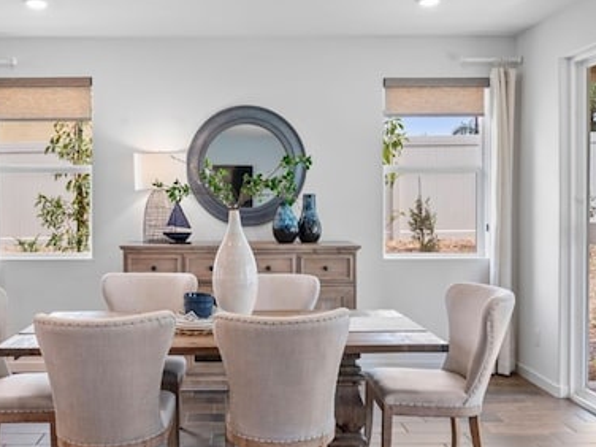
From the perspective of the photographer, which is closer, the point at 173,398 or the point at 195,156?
the point at 173,398

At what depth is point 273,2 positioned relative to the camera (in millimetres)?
4153

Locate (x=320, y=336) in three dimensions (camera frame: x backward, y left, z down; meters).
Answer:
(-2.45, -0.08, 0.43)

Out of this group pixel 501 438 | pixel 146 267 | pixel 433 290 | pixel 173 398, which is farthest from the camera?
pixel 433 290

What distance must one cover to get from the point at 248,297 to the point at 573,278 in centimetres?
263

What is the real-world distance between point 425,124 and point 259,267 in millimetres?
1892

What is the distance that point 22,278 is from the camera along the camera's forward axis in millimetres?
4962

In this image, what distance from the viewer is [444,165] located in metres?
5.38

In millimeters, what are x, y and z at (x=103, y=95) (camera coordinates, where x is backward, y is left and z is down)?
(-4977, 1555, -1023)

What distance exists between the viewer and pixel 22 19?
4.38 m

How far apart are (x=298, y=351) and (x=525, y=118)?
352cm

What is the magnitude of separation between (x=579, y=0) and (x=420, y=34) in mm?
1169

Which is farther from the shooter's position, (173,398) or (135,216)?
(135,216)

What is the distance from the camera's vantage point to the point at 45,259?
499 centimetres

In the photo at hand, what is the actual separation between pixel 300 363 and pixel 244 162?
285cm

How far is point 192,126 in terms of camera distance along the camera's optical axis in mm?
5055

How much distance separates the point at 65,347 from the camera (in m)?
2.32

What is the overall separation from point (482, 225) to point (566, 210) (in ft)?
2.90

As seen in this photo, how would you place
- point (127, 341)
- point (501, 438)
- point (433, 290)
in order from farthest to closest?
point (433, 290), point (501, 438), point (127, 341)

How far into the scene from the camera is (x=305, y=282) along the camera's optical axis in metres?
3.67

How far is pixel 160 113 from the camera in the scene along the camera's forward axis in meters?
5.03

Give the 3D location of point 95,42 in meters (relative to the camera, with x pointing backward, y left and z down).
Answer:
(-4.96, 1.62, -1.45)

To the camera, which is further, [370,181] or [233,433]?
[370,181]
